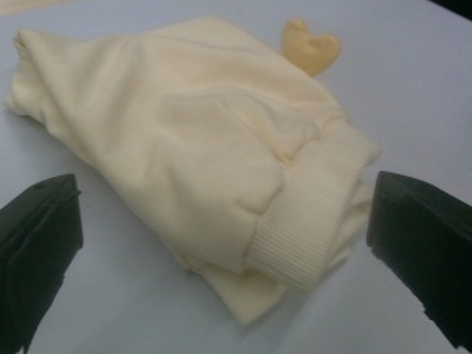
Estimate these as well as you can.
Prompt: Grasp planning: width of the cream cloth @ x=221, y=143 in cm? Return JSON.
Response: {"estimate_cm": 19.7}

